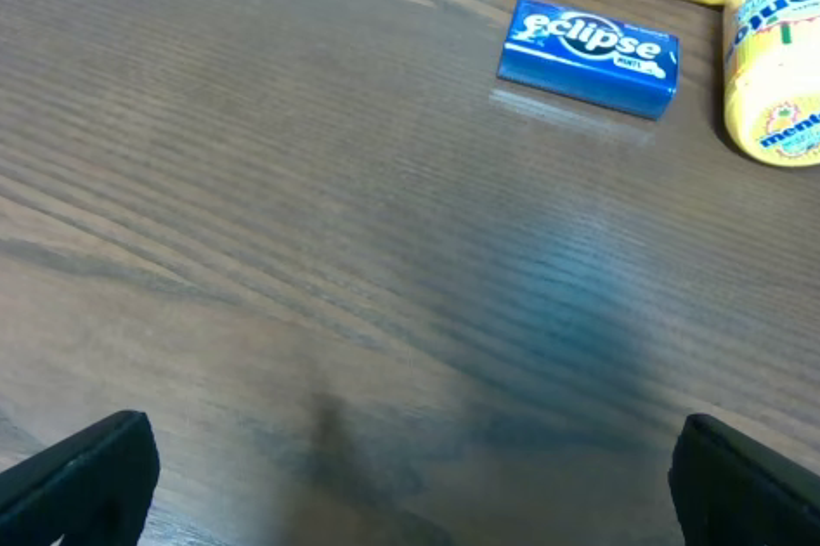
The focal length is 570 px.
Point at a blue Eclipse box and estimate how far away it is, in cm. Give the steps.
Position in the image: (590, 58)
Opposite edges: (507, 36), (678, 82)
Size in the image = sqrt((678 - 507)^2 + (82 - 36)^2) = 177 px
Actual size ≈ 7.6 cm
Depth = focal length * actual size / size in the image = 570 * 7.6 / 177 = 24.5 cm
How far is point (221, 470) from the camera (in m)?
0.17
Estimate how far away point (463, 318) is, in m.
0.20
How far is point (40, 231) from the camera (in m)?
0.20
